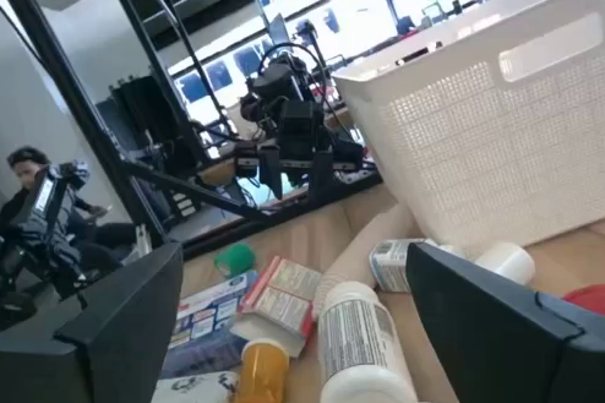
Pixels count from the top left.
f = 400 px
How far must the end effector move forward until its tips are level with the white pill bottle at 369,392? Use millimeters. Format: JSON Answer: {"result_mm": 89}
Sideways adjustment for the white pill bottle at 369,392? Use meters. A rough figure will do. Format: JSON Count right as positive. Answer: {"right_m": 0.05}
